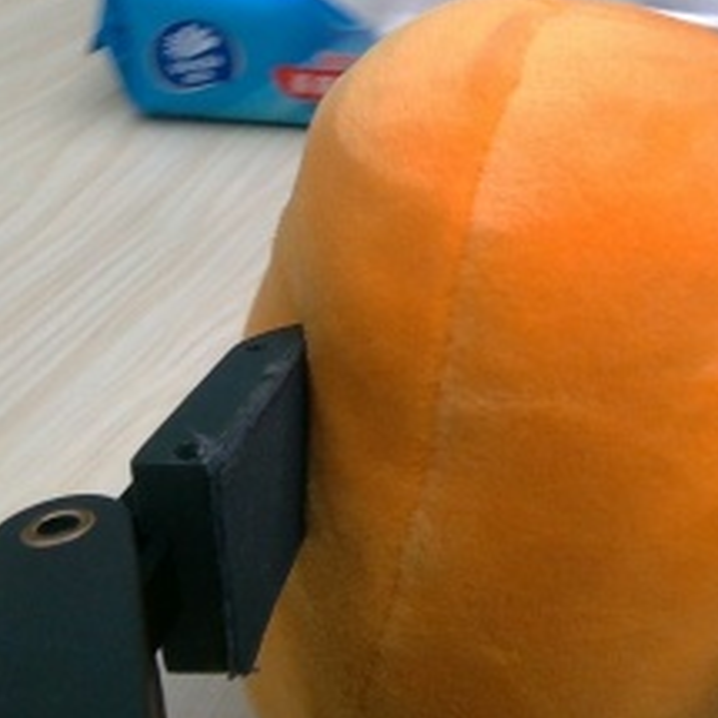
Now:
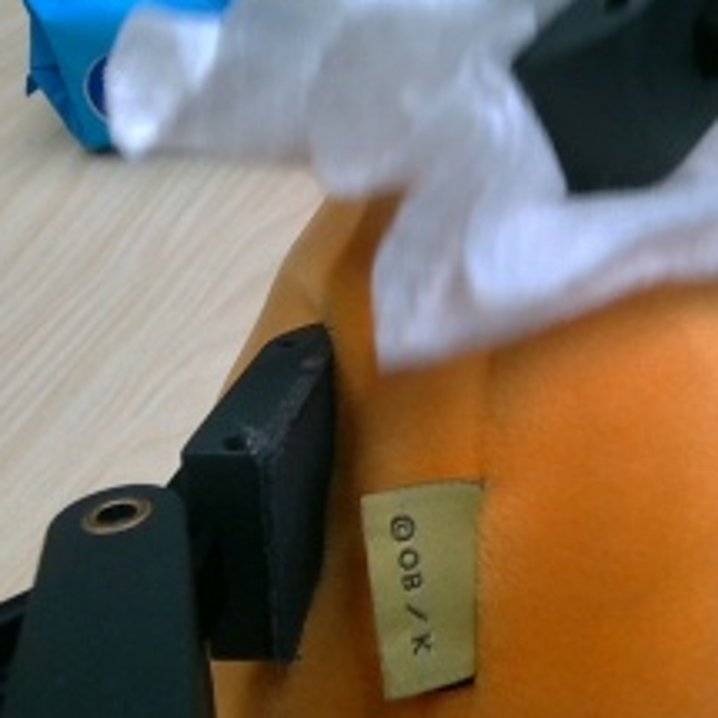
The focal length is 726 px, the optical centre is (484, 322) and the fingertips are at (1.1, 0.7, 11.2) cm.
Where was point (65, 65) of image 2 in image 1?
[134, 26]
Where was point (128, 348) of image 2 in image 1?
[167, 304]
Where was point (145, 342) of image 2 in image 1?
[185, 299]
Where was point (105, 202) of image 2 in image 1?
[154, 163]
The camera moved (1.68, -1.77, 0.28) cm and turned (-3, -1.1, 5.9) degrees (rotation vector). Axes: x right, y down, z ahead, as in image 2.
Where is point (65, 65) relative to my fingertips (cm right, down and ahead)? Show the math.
Same point in image 1: (134, 26)
Lens distortion: small
Without the rotation = (134, 26) rotated by (3, 1.1, -5.9) degrees = (113, 22)
Parallax in x = 113 - 65 = 48 px
Pixels from centre = 113 - 484 = -371 px
Depth = (focal length · move right - pixels from centre · move ahead) / parallax = (726 · 1.68 - (-371) · 0.28) / 48 = (1219.68 - (-103.88)) / 48 = 1323.56 / 48 = 27.6 cm
Right of the camera ≈ -16.2 cm
Down from the camera ≈ -9.9 cm
From the fingertips = (right, down, depth) - fingertips = (-16.2, -9.9, 27.6) - (1.1, 0.7, 11.2) = (-17.3, -10.6, 16.4) cm
Between the fingers? no
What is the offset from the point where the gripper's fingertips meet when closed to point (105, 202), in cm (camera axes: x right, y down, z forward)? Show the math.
Same point in image 1: (154, 163)
Lens distortion: small
Without the rotation = (154, 163) rotated by (3, 1.1, -5.9) degrees = (150, 159)
Parallax in x = 150 - 105 = 45 px
Pixels from centre = 150 - 484 = -334 px
Depth = (focal length · move right - pixels from centre · move ahead) / parallax = (726 · 1.68 - (-334) · 0.28) / 45 = (1219.68 - (-93.52)) / 45 = 1313.2 / 45 = 29.2 cm
Right of the camera = (x - centre x) · depth / focal length = (105 - 484) · 29.2 / 726 = -15.2 cm
Down from the camera = (y - centre y) · depth / focal length = (202 - 322) · 29.2 / 726 = -4.8 cm
From the fingertips = (right, down, depth) - fingertips = (-15.2, -4.8, 29.2) - (1.1, 0.7, 11.2) = (-16.3, -5.5, 18.0) cm
Between the fingers? no
